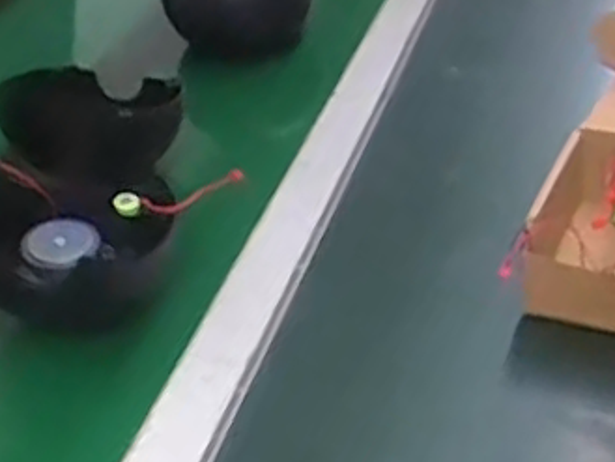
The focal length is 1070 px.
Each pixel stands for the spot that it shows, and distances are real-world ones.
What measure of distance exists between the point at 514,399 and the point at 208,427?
16.5 centimetres

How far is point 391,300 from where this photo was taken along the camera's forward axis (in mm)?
681

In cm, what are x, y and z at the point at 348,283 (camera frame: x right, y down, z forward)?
(2.6, 3.3, 68.4)

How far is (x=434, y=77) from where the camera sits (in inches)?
35.33

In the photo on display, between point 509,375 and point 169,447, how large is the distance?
190mm

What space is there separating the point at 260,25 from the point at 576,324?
0.45 meters

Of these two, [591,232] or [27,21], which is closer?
[591,232]

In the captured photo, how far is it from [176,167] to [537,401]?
534 millimetres

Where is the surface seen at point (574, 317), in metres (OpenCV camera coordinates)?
(0.152, 0.049, 0.600)

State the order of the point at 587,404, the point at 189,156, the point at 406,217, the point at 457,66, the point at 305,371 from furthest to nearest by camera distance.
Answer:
the point at 189,156
the point at 457,66
the point at 406,217
the point at 305,371
the point at 587,404

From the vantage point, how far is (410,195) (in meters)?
0.73

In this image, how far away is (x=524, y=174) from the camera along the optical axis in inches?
32.17

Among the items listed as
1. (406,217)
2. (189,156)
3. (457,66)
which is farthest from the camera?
(189,156)

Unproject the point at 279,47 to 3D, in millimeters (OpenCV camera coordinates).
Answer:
(-25, -163, 956)

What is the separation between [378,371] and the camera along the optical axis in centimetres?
65.0

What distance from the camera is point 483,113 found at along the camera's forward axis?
0.83 m

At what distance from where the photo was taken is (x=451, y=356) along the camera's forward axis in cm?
66.1

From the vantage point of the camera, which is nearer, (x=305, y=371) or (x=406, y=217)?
(x=305, y=371)

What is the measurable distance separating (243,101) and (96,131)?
29.9 cm

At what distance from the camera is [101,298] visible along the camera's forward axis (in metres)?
0.66

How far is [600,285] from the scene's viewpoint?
1.891ft

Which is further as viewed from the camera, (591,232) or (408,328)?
(408,328)

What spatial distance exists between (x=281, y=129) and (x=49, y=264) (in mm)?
380
